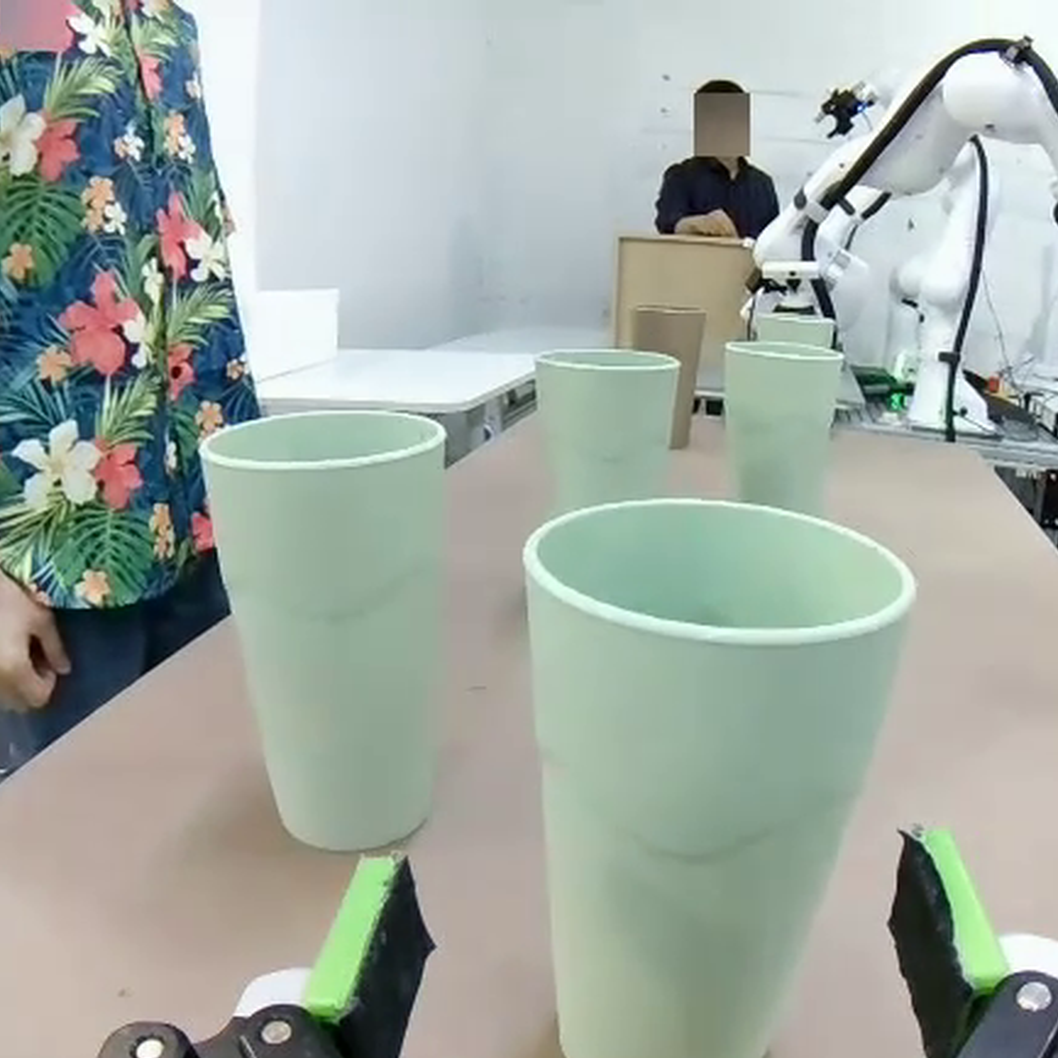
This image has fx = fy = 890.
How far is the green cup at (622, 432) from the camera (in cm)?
53.3
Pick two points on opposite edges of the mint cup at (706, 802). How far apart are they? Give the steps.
Physical span: about 7.4 cm
Edges: (544, 814), (859, 791)
Span in pixels = sqrt((859 - 544)^2 + (814 - 791)^2) = 316 px
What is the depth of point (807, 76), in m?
3.20
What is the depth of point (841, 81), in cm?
317.8
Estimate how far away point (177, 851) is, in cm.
33.3
